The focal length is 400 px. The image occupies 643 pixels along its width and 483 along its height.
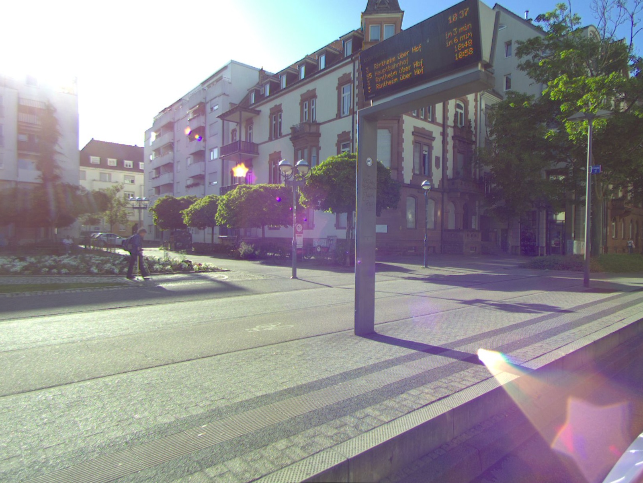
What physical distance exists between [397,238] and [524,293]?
18152mm

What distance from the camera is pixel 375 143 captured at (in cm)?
519

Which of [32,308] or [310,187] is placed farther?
[310,187]

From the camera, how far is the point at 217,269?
15.4 metres

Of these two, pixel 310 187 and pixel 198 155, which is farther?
pixel 198 155

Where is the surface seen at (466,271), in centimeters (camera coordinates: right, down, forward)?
(592, 118, 1608)

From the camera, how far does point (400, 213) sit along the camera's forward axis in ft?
88.8

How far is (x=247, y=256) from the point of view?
24636mm

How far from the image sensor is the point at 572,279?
40.2 ft

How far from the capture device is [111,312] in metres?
7.49

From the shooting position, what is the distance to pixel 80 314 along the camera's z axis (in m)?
7.44

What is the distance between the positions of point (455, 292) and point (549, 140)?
13.6 metres

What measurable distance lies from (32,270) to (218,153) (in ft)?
109

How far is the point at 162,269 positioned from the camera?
14607 mm

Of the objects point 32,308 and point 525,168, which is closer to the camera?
point 32,308

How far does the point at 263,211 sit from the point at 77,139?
33655mm

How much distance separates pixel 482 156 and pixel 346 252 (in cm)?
1591

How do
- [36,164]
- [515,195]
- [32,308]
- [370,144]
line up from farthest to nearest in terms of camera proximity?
[36,164] → [515,195] → [32,308] → [370,144]

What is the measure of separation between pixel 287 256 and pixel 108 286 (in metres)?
14.8

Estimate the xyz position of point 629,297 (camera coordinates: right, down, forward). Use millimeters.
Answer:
(6317, 1092, 8008)

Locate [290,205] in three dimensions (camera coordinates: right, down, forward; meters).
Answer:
(-1.88, -2.13, 24.33)

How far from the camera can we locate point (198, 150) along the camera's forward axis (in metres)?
50.1

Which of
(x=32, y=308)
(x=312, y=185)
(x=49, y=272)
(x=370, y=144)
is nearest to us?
(x=370, y=144)
